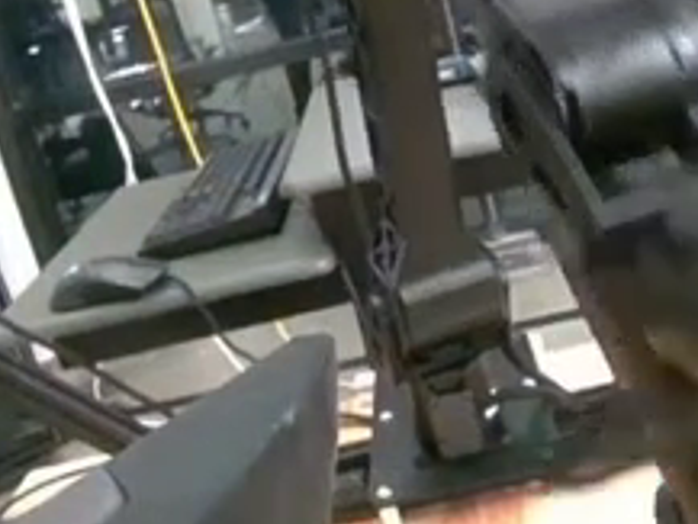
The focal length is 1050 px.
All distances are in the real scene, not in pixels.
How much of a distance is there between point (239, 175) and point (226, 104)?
2423 mm

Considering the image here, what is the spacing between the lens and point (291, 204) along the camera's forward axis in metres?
1.214

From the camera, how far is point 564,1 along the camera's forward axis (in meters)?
0.355

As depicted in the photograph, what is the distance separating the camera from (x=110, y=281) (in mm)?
1075

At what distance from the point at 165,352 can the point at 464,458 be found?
1.574 ft

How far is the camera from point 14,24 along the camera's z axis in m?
3.756

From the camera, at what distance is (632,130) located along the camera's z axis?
0.319 meters

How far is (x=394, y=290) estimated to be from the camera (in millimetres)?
624

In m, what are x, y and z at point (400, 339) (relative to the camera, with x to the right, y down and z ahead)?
(0.033, 0.046, 0.637)

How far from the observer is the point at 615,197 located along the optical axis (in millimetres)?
306

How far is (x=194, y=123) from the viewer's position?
12.288 feet

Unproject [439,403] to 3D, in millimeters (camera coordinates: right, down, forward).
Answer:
(60, 90, 670)

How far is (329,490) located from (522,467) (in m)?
0.595

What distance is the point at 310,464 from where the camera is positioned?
0.093 m

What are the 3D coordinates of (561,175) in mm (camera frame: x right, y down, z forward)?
(68, -28, 326)

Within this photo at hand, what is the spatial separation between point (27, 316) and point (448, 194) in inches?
24.66
